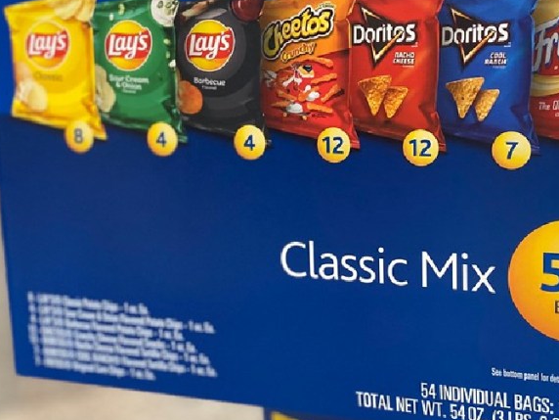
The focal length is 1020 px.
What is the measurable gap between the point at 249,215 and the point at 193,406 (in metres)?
1.12

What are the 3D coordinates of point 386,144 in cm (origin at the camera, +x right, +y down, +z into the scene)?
(7, -4, 65)

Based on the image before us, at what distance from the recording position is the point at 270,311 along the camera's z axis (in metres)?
0.72

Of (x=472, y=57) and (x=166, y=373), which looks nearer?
(x=472, y=57)

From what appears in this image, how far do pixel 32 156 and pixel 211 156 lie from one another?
154 millimetres

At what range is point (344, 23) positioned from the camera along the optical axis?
2.11ft

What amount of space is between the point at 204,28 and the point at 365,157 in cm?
14

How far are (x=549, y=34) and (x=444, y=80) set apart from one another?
0.23 feet

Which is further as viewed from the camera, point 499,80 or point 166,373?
point 166,373

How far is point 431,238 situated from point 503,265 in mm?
50

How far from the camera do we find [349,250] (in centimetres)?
68

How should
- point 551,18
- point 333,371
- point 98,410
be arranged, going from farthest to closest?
point 98,410 → point 333,371 → point 551,18

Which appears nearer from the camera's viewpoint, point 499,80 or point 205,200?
point 499,80

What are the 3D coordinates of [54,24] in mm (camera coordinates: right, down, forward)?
(-161, -132, 734)

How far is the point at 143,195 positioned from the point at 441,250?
221 mm

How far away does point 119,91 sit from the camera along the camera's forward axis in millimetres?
721

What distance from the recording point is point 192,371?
2.48ft

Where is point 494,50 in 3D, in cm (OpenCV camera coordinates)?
(13, -10, 61)

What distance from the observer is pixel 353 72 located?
2.13 ft

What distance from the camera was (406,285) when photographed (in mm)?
678

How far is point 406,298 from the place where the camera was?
0.68m

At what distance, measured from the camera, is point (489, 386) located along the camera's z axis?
2.20 ft

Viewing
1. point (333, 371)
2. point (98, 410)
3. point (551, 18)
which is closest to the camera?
point (551, 18)
